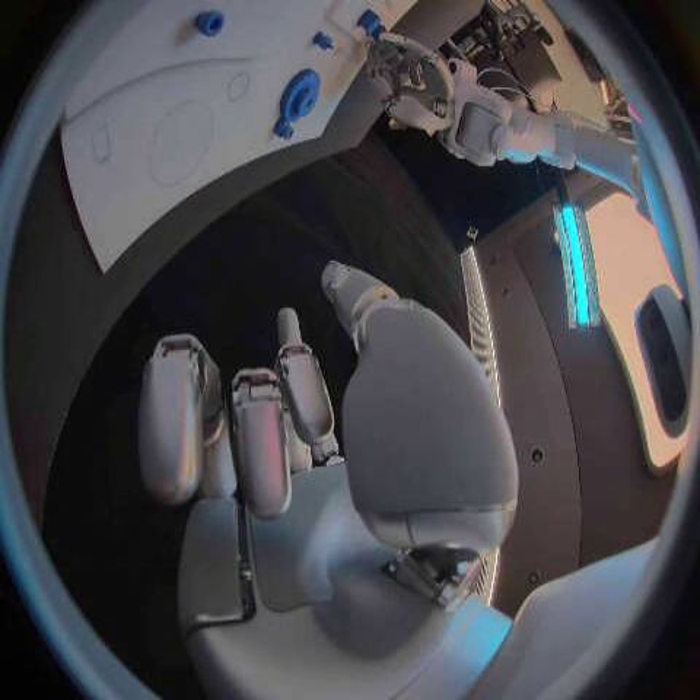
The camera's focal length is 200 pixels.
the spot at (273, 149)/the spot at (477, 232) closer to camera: The spot at (273, 149)
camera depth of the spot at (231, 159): 163 millimeters
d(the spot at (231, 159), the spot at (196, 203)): 57 millimeters
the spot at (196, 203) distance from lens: 162 millimeters
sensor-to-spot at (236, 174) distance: 197 millimeters
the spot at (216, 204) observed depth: 204 millimeters
